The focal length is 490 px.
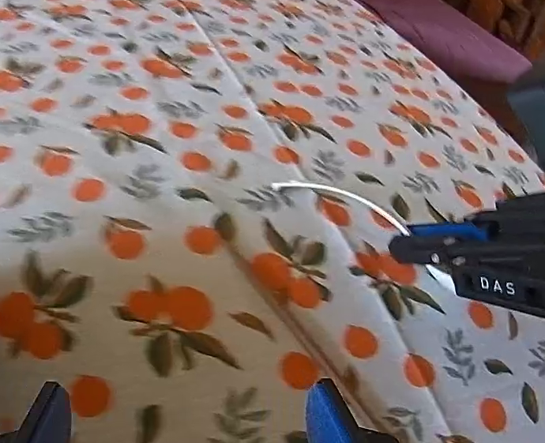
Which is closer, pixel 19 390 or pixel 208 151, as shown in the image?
pixel 19 390

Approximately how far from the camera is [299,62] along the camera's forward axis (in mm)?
479

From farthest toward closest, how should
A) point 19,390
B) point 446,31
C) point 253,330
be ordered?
point 446,31, point 253,330, point 19,390

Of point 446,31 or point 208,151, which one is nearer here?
point 208,151

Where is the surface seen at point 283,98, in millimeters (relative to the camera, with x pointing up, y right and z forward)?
(107, 11, 416)

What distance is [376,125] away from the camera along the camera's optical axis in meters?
0.423

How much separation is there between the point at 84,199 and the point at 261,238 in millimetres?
110

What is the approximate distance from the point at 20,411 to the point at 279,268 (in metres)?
0.159

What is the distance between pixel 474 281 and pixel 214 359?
135mm

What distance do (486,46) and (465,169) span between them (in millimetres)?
824

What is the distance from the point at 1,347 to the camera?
7.76 inches

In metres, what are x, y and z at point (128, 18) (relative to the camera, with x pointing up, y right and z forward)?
(0.225, -0.148, 0.481)

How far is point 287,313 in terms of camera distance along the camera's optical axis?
0.255 m

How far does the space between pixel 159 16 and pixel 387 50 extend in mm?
279

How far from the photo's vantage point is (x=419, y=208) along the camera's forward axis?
352 mm

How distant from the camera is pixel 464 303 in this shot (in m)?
0.295

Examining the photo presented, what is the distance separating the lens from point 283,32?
0.532m

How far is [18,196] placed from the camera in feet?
0.876

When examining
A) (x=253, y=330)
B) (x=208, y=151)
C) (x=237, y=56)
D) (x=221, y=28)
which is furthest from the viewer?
(x=221, y=28)

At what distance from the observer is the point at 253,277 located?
10.50 inches

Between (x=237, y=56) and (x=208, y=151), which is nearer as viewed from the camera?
(x=208, y=151)

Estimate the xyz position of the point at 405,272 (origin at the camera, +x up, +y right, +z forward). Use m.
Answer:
(-0.031, 0.085, 0.300)

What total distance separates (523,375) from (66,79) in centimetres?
40.6
